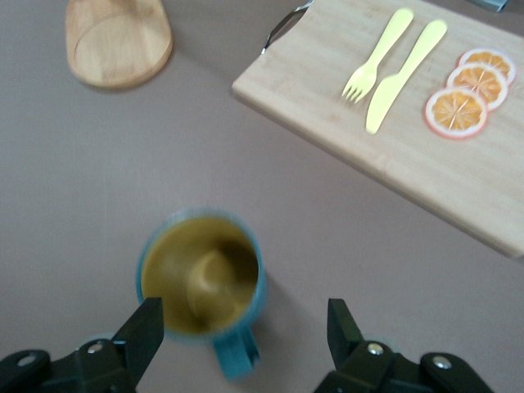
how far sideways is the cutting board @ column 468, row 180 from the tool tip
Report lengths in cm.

20.1 centimetres right

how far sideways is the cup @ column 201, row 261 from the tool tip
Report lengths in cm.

4.1 centimetres left

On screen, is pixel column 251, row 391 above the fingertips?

No

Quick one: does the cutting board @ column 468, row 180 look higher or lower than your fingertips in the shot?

Higher

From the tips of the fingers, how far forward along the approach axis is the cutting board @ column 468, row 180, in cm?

About 13.8 centimetres

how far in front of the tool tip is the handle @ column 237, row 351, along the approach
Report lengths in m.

About 0.053 metres

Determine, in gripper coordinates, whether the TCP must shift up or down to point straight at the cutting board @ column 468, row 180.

Up

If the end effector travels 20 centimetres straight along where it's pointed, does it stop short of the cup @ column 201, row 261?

No

